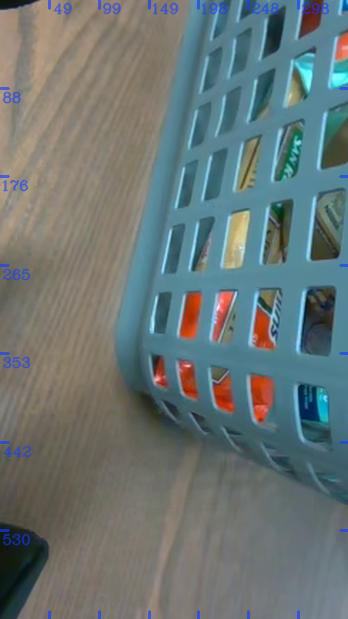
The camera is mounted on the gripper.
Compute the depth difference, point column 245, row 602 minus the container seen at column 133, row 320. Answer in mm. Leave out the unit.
102
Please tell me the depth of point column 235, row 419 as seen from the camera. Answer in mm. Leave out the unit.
197
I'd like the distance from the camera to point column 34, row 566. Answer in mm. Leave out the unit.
86
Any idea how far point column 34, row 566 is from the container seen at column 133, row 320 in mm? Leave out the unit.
186
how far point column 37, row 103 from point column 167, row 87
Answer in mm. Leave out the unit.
103
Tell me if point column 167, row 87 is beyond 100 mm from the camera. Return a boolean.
True
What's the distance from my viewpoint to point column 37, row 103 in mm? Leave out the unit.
241
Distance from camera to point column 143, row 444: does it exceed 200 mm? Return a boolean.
True
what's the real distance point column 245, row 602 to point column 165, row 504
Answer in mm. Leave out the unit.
129
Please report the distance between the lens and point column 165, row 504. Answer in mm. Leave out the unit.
310
